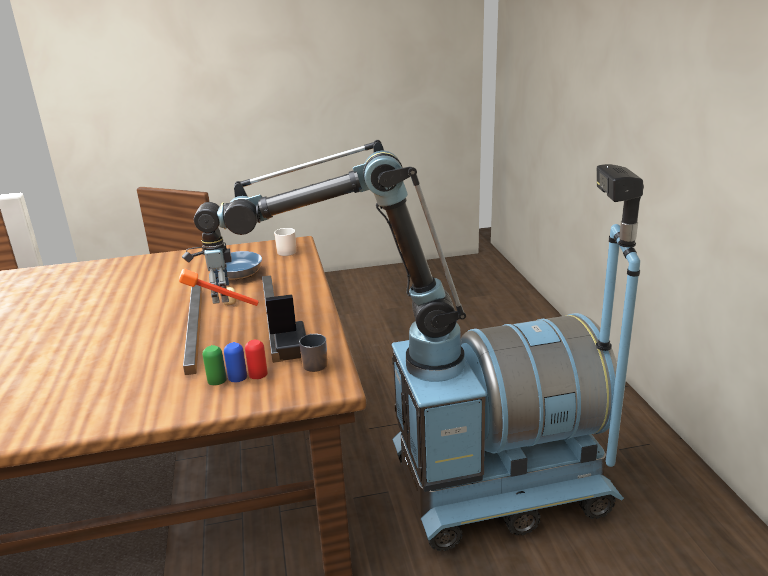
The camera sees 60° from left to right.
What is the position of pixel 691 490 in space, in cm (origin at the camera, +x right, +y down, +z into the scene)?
(117.1, 77.1, 255.4)

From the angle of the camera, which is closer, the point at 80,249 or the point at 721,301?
the point at 721,301

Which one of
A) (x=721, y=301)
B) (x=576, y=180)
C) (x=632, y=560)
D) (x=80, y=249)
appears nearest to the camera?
(x=632, y=560)

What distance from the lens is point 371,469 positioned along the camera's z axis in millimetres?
2731

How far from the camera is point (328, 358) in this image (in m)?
2.054

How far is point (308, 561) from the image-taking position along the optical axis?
2.321 m

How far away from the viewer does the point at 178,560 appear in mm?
2347

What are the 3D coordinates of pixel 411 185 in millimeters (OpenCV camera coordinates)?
(180, -671, 4386)

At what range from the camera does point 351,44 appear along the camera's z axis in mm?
3939

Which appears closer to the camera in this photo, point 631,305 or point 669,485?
point 631,305

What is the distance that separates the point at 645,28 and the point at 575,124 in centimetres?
71.9

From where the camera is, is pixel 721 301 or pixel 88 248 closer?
pixel 721 301

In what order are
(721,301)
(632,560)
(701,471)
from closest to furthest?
1. (632,560)
2. (721,301)
3. (701,471)

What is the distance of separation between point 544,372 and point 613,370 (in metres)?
0.238

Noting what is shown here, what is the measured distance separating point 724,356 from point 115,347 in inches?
85.09

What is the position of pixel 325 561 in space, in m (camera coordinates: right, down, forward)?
(-0.189, 0.884, 2.167)

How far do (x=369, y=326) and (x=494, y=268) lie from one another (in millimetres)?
1100

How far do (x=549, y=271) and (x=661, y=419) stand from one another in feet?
3.993

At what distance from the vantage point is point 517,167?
4.204 metres

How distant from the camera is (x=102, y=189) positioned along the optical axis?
156.99 inches

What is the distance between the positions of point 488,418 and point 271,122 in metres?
2.517

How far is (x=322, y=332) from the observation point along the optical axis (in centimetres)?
220.1

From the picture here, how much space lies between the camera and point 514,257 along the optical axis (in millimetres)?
4447
